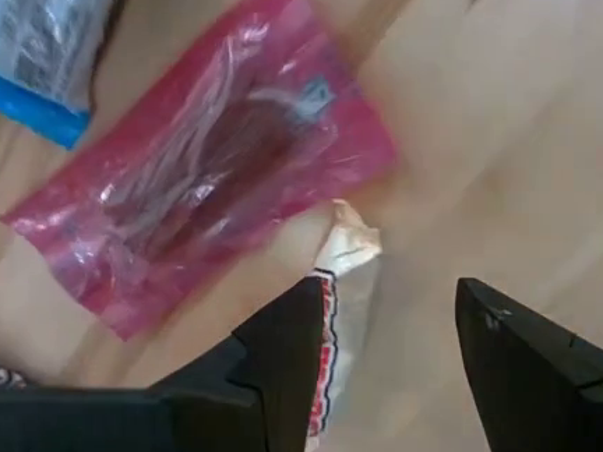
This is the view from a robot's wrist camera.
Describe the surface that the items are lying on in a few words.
A flat, light tan surface
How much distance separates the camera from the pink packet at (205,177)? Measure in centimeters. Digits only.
12.9
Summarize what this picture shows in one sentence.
Two dark gripper fingers are positioned over a tan surface, near a pink packet, a narrow whitish item with a red and black pattern, and part of a blue-edged packet.
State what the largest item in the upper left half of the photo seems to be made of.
It seems to be made of shiny, partly see-through plastic.
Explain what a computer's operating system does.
An operating system manages a computer's hardware and lets other programs run on it.
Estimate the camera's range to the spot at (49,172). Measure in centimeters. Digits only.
14.4
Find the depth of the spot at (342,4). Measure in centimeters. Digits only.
11.1
